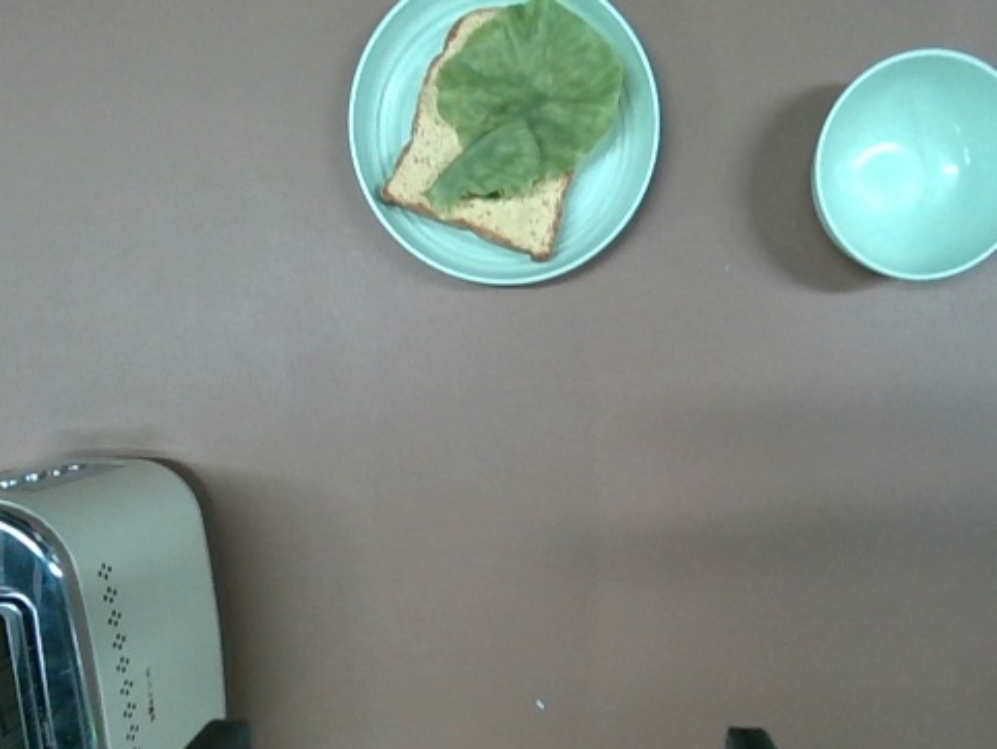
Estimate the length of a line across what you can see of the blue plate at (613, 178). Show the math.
Real span ~ 19.8 cm
Edge pixels: (350, 124), (658, 124)
Span in pixels = 658 - 350 = 308 px
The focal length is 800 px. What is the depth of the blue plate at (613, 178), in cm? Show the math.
Distance from the camera = focal length * real span / span in pixels = 800 * 19.8 / 308 = 51.4 cm
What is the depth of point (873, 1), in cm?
51.9
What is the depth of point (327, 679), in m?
0.58
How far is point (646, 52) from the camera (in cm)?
52.4
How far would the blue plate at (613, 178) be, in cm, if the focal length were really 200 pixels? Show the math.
Distance from the camera = focal length * real span / span in pixels = 200 * 19.8 / 308 = 12.9 cm
